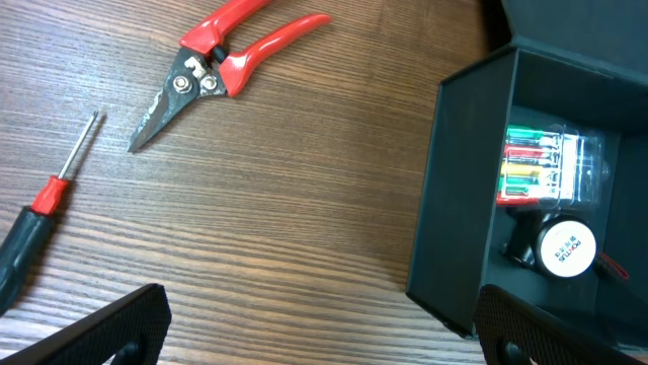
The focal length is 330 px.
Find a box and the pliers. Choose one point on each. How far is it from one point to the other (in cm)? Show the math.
Box: pixel (565, 76), depth ≈ 22.2 cm
Pliers: pixel (194, 81), depth ≈ 22.5 cm
Difference across the image ≈ 25.4 cm
Depth difference = 22.5 - 22.2 = 0.3 cm
Total distance = √(difference across the image² + depth difference²) = √(25.4² + 0.3²) = 25.4 cm
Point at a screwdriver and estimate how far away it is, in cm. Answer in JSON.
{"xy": [27, 236], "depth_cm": 20.4}
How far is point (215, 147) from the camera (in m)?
0.239
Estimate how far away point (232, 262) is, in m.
0.243
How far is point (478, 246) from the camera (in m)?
0.200
